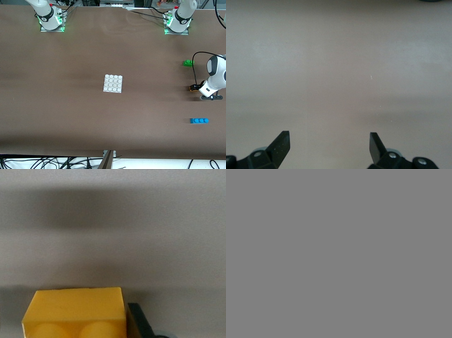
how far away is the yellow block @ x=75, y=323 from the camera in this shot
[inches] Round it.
~6 inches

